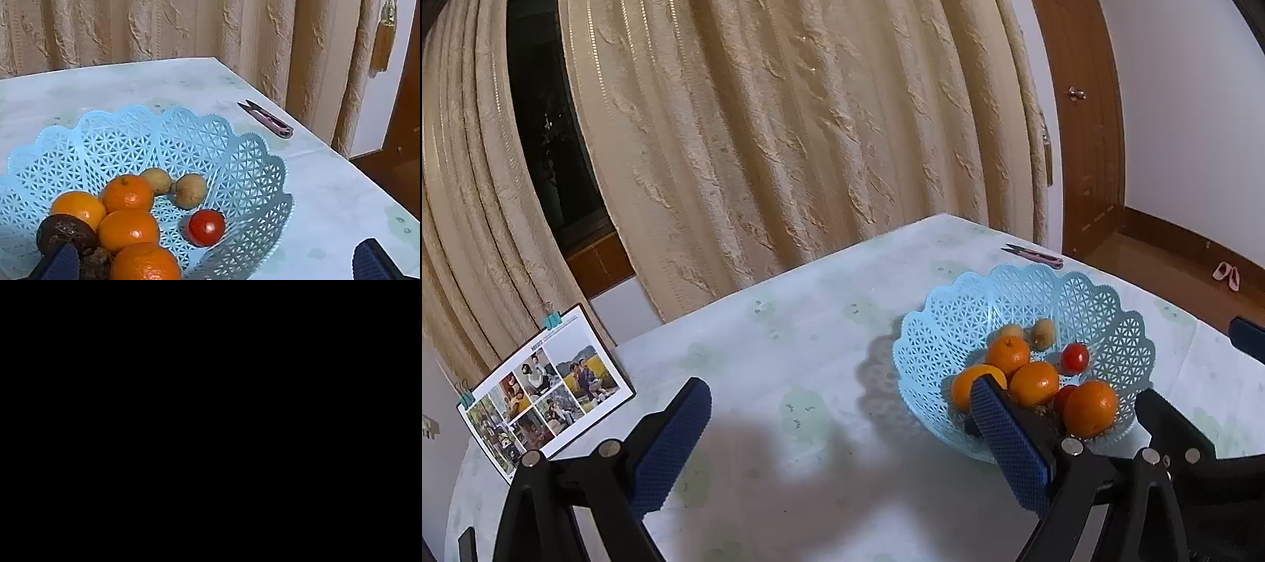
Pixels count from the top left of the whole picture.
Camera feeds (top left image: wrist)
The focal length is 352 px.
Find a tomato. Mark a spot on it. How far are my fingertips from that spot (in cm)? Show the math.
Where the fingertips would meet: at (215, 243), depth ≈ 12.9 cm
Tomato: at (206, 226), depth ≈ 24.2 cm
Ahead = object depth - fingertip depth = 24.2 - 12.9 = 11.3 cm
Right of the fingertips ≈ -0.5 cm
Down from the fingertips ≈ 2.0 cm
Total distance = √(ahead² + right² + down²) = √(11.3² + (-0.5)² + 2.0²) = 11.5 cm
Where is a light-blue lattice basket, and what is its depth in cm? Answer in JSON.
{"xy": [251, 167], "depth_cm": 27.7}
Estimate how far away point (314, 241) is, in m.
0.257
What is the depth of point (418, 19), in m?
1.194
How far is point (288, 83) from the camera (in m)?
0.987
